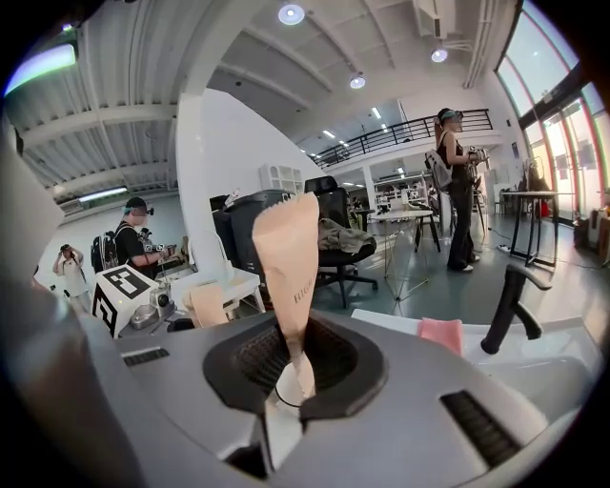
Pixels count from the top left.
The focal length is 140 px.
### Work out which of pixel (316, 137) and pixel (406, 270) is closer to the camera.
Pixel (406, 270)

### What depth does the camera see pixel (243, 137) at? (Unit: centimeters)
About 231 cm

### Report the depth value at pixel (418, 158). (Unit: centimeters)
About 389 cm

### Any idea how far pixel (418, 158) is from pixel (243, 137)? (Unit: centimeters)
About 555 cm

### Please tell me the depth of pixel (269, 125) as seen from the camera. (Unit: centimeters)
About 275 cm

